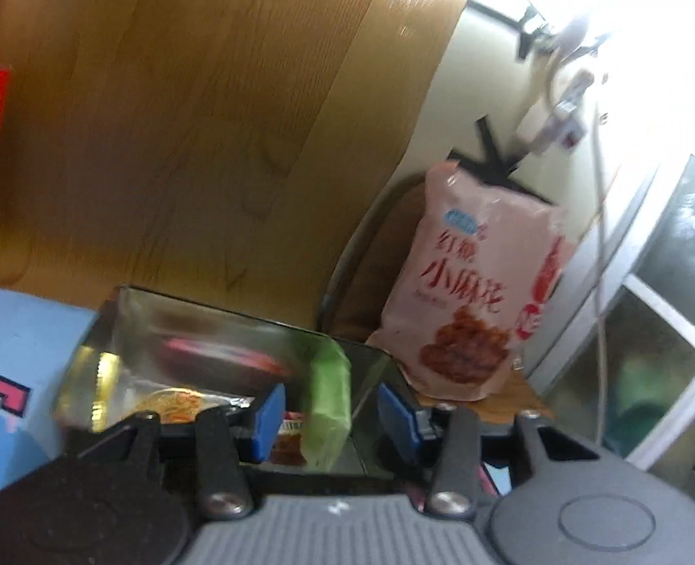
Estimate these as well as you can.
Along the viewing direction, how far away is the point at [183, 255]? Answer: approx. 33.9 centimeters
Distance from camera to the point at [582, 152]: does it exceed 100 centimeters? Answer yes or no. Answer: no
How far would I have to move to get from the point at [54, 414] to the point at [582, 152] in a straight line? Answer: approx. 63.1 centimeters
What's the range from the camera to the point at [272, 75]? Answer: approx. 26.9 centimeters
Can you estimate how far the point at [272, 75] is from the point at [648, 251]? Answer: approx. 60.8 centimeters
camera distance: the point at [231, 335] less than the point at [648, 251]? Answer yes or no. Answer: yes
